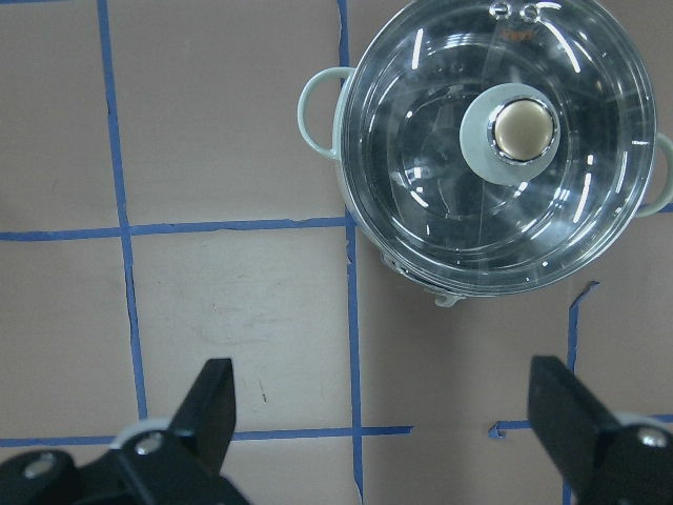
Prompt: For the fingers to point straight at the lid, how much horizontal and vertical travel is needed?
A) left 8.3 cm; up 8.1 cm
B) right 8.3 cm; up 8.1 cm
C) right 8.3 cm; down 8.1 cm
D) left 8.3 cm; down 8.1 cm
Response: B

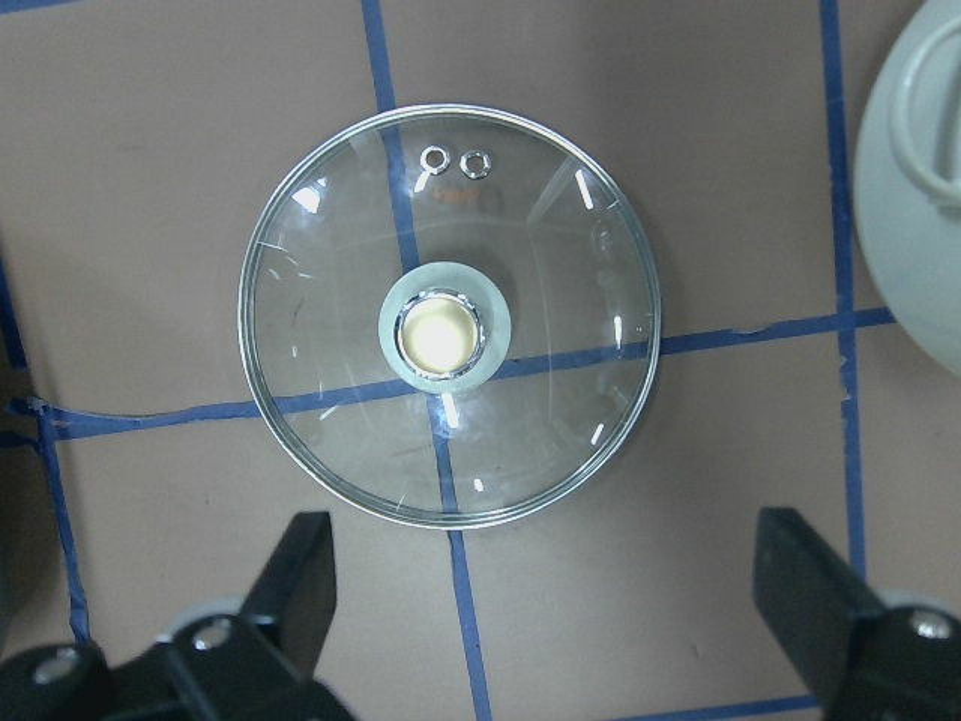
Prompt: For the fingers to point straight at the lid at pixel [452, 299], how much horizontal and vertical travel is needed?
A) right 3.5 cm; down 2.8 cm
B) right 3.5 cm; up 2.8 cm
C) left 3.5 cm; up 2.8 cm
D) left 3.5 cm; down 2.8 cm
Response: C

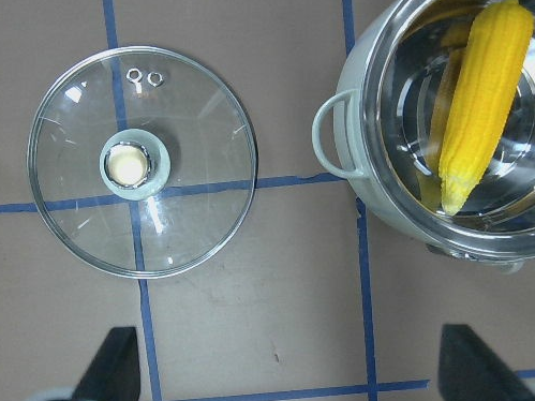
Prompt: For the fingers to point straight at the lid at pixel [142, 159], how much horizontal and vertical travel is needed?
A) left 11.9 cm; down 2.8 cm
B) left 11.9 cm; up 2.8 cm
C) right 11.9 cm; down 2.8 cm
D) right 11.9 cm; up 2.8 cm
Response: B

